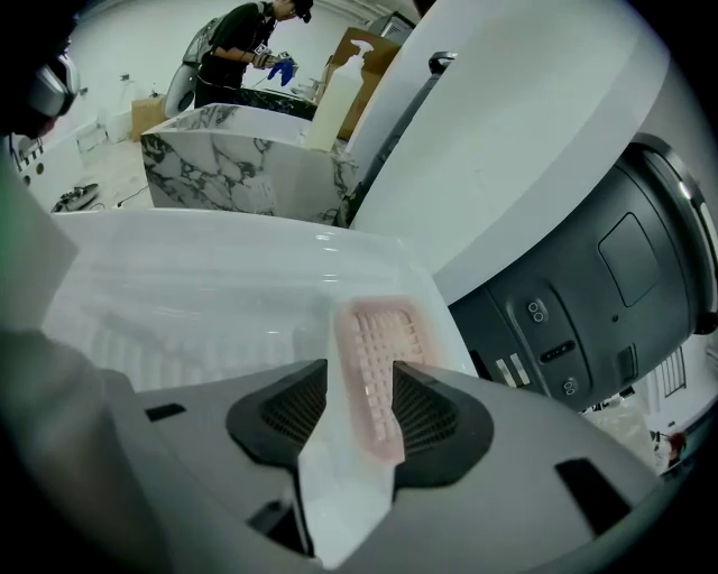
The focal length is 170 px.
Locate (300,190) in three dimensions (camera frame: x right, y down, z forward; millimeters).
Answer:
(-132, -209, 348)

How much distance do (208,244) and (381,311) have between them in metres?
0.161

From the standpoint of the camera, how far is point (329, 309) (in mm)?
142

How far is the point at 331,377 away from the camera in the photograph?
0.381 ft

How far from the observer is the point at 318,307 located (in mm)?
139

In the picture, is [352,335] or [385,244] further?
[385,244]

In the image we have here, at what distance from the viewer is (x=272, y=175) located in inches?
11.70

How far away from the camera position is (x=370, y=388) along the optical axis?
11.8 centimetres

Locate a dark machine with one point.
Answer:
(611, 281)

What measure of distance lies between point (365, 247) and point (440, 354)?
0.134 m

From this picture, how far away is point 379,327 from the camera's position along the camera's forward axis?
0.480 feet

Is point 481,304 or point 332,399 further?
point 481,304

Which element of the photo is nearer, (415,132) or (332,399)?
(332,399)

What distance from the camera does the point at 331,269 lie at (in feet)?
0.514

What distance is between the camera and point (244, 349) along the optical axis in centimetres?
11.7

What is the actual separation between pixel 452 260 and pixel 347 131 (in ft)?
3.782

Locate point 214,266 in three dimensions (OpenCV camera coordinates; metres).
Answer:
(-0.111, -0.012, 0.108)

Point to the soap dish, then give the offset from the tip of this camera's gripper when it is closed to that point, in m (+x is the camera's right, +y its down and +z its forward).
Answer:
[381, 331], offset (0.028, -0.009, 0.039)

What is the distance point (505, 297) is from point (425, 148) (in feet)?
1.198
